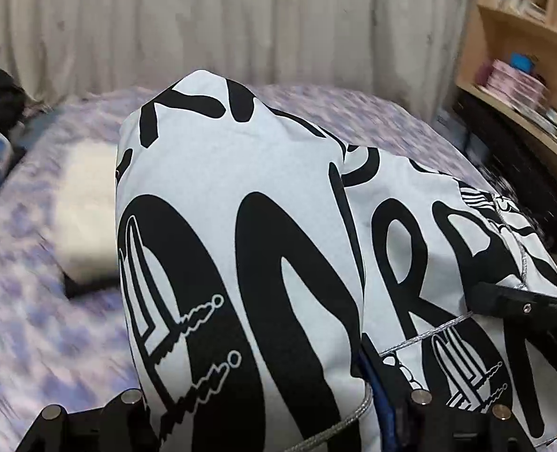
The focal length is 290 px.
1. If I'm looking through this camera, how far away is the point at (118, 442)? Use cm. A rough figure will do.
6 centimetres
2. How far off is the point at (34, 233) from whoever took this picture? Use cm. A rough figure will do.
38 centimetres
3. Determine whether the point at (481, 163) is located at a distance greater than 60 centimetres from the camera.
yes
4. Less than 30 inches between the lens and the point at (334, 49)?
no
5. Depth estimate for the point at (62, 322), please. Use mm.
277 millimetres
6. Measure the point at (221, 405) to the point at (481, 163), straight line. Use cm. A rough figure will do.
135 centimetres
